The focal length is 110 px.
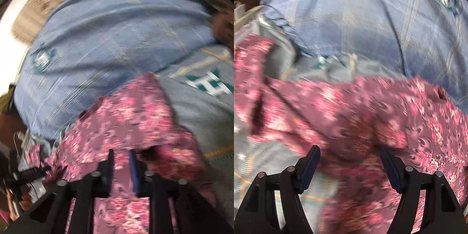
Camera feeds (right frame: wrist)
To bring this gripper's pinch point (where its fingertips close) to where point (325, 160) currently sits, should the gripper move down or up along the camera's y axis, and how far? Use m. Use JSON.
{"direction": "down", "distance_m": 0.025}

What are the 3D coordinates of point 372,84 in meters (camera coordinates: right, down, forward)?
(0.040, -0.060, 0.199)

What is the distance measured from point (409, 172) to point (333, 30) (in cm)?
30.0

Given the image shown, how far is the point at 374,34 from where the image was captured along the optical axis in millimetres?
202

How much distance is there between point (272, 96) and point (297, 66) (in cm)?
10.6

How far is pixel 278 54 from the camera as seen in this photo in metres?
0.191

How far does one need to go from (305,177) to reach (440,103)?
0.952 feet

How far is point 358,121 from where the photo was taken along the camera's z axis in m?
0.168

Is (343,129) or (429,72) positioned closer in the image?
(343,129)

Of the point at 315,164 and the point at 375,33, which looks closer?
the point at 315,164

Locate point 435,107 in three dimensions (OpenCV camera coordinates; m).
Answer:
(0.184, -0.023, 0.191)

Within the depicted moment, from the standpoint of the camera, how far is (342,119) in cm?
16.8

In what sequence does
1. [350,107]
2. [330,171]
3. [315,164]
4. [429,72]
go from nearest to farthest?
[315,164] → [330,171] → [350,107] → [429,72]

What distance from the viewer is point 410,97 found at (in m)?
0.190

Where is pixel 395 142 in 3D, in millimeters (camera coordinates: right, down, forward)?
(66, 38, 153)

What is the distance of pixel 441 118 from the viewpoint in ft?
0.592

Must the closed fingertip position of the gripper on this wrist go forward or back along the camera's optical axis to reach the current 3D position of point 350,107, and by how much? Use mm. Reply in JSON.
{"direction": "forward", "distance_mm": 49}

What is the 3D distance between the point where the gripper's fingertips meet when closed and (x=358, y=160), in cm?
3.1

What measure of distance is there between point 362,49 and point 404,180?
0.274 meters

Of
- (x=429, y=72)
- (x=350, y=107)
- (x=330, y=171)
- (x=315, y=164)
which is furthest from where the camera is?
(x=429, y=72)

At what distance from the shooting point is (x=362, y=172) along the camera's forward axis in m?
0.139

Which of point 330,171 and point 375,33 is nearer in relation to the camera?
point 330,171

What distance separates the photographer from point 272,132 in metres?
0.157

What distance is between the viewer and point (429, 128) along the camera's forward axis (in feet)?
0.536

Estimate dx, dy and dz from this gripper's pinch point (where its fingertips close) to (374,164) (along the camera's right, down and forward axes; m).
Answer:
(0.031, 0.030, 0.013)

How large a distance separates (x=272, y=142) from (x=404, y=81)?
0.291m

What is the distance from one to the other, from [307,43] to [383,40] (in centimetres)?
19.4
